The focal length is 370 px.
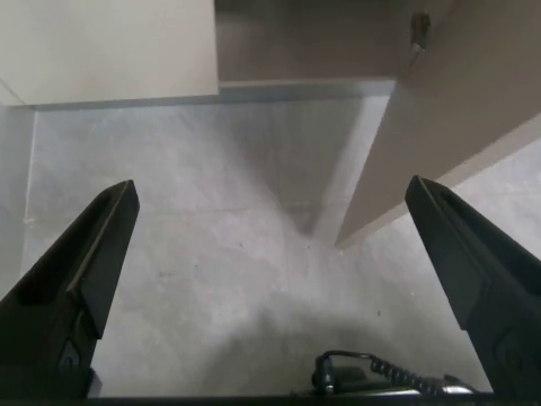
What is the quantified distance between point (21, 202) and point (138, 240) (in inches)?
9.97

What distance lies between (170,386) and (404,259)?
0.538 metres

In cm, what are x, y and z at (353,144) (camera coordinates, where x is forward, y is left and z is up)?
(86.3, -18.8, 13.3)

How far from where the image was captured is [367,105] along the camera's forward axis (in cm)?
89.3

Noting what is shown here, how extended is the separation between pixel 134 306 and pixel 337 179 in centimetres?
50.7

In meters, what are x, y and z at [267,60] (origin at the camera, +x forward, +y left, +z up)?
(0.732, 0.007, 0.281)

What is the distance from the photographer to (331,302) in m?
0.763

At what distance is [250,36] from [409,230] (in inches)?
20.65

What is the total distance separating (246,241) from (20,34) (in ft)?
1.725

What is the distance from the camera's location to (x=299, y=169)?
83.3cm

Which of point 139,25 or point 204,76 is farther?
point 204,76

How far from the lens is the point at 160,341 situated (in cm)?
70.5

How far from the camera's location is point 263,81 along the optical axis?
2.361 ft

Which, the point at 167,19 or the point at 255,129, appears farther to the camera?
the point at 255,129

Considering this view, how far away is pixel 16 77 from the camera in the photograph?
601 millimetres

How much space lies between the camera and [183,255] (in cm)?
76.0

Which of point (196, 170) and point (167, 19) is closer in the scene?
point (167, 19)

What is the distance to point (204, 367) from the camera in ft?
2.297

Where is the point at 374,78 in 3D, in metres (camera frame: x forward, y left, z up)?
(0.757, -0.208, 0.250)

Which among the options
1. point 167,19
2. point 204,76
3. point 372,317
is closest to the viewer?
point 167,19

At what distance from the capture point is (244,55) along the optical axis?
0.729m

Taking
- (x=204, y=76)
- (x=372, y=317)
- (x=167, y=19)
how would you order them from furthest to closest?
(x=372, y=317), (x=204, y=76), (x=167, y=19)

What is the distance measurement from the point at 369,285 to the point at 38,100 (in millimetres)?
749
